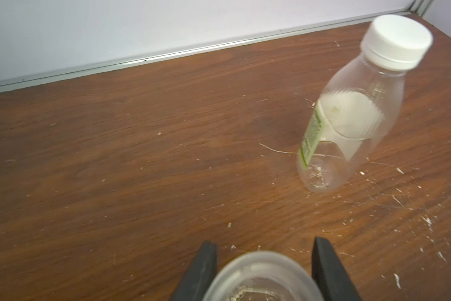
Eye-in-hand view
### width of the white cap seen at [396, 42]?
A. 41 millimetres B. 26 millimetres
A. 41 millimetres

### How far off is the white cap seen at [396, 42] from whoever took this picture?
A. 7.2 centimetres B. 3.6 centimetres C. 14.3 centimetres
C. 14.3 centimetres

